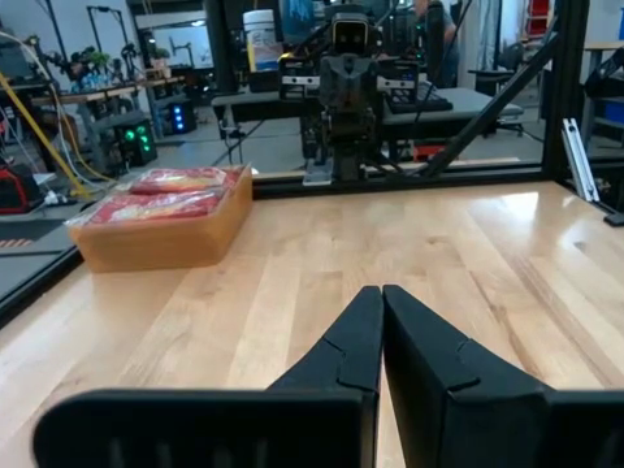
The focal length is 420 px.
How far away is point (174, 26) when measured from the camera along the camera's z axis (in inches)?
195.44

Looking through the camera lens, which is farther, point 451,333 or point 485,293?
point 485,293

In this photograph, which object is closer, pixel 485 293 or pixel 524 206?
pixel 485 293

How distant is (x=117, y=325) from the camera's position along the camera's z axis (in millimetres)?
433

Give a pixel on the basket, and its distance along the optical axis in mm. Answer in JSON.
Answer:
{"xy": [172, 234], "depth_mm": 515}

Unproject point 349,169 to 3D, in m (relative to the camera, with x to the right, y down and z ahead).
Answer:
(0.067, -0.114, 0.746)

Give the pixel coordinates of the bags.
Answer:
(165,195)

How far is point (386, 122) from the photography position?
3.445ft

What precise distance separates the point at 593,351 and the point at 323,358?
1.136ft

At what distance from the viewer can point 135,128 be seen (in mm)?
4726

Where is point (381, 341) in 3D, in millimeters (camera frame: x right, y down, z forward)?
(13, 20, 78)

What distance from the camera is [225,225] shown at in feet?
1.827

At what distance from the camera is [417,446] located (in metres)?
0.074

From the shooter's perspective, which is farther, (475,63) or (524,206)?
(475,63)

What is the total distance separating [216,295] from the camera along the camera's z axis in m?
0.467

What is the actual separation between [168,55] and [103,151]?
138.0 centimetres

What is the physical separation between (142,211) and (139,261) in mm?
64

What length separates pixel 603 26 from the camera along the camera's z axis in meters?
3.311

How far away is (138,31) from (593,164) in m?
5.292
